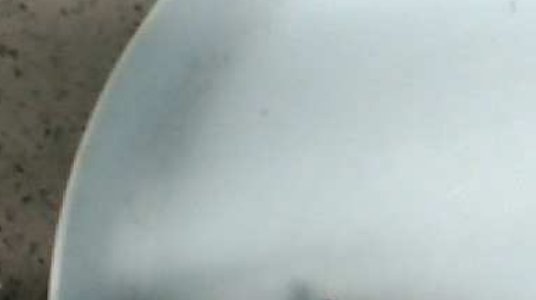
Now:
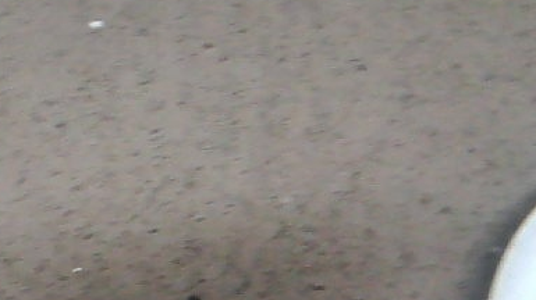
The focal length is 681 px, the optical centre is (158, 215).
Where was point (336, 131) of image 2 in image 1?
out of view
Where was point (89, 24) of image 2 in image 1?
out of view
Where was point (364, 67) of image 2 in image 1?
out of view
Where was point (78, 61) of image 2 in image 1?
out of view
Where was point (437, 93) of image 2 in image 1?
out of view
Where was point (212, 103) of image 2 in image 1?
out of view
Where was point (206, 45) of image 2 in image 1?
out of view
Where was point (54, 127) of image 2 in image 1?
out of view
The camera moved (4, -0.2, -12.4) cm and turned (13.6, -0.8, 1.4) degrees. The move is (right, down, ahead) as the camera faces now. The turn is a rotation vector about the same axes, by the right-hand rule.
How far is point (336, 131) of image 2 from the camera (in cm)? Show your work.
In image 1: out of view, so can't triangulate
Depth: about 27.5 cm
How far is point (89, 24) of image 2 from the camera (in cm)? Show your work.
In image 1: out of view, so can't triangulate
Depth: about 29.7 cm
